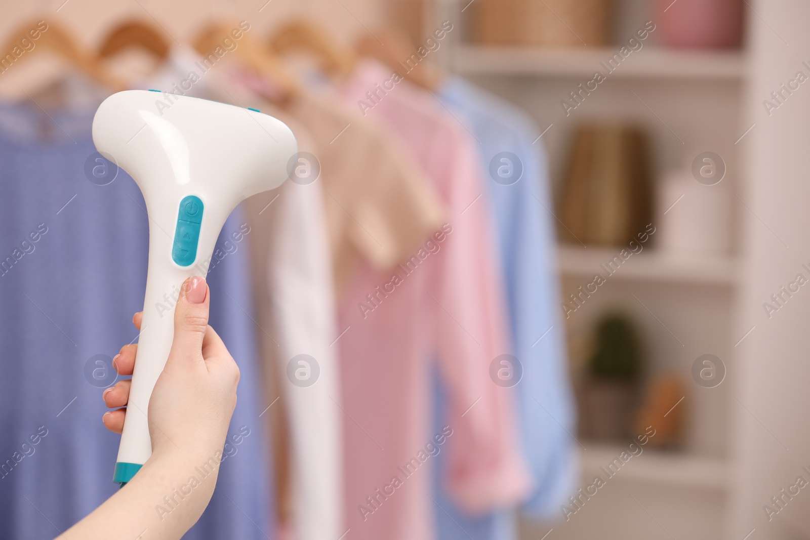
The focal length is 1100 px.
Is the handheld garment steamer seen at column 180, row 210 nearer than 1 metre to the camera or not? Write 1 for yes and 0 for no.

1

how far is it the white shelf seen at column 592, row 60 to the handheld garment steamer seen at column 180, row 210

Around 1.5 metres, point to point.

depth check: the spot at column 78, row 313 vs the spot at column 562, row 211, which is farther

It's the spot at column 562, row 211.

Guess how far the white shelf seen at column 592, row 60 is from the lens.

The camera is 2.1 metres from the white shelf seen at column 592, row 60.

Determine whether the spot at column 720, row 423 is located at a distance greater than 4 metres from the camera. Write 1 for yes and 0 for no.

0

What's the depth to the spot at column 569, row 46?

Roughly 2.1 metres.

